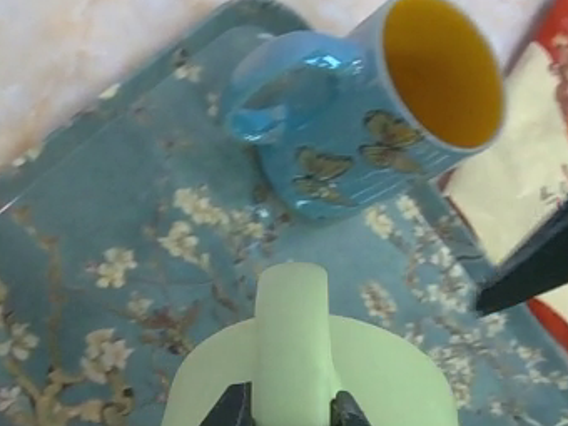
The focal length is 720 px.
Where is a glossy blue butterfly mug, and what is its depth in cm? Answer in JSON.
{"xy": [366, 107], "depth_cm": 33.2}
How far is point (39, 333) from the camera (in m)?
0.338
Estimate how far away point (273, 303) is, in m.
0.131
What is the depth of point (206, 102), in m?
0.408
